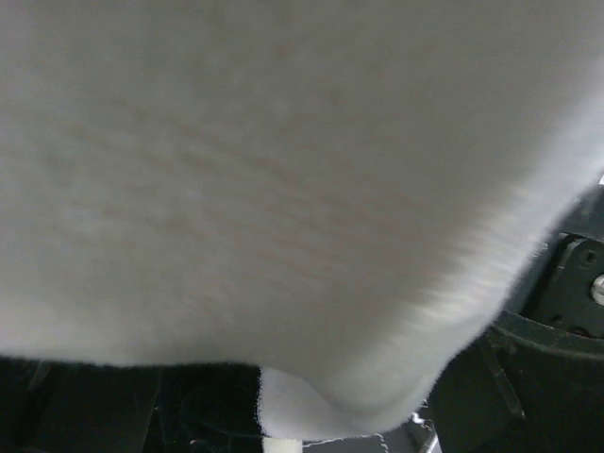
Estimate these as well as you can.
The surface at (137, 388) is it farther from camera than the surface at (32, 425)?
Yes

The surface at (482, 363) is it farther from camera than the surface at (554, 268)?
No

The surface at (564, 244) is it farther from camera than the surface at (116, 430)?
Yes

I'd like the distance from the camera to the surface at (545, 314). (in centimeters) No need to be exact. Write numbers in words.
Twenty-two centimetres

